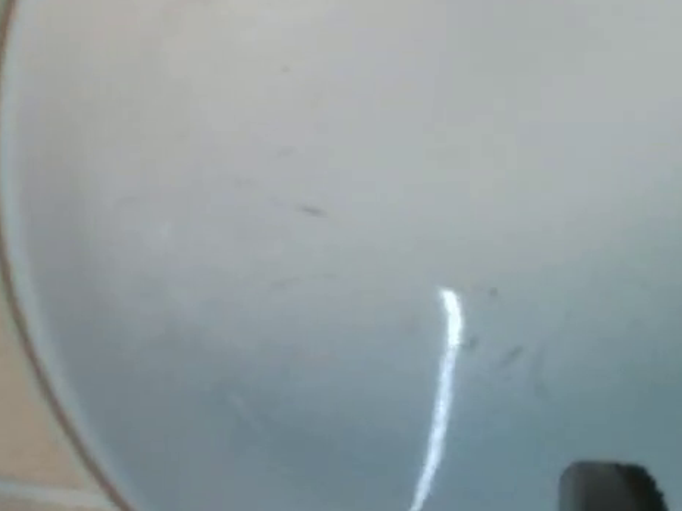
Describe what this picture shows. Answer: A close view of a smooth, pale grey-blue round dish with a brown rim and a few dark marks, with a dark gripper tip at the bottom right.
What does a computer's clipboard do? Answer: It temporarily holds copied or cut content so it can be pasted elsewhere.
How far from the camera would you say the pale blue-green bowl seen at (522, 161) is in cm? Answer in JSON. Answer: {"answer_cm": 19.0}
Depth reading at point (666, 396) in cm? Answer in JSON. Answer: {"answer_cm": 18.9}
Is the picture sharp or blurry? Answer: Somewhat blurry and soft.
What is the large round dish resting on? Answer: It appears to be resting on a tan tiled surface.
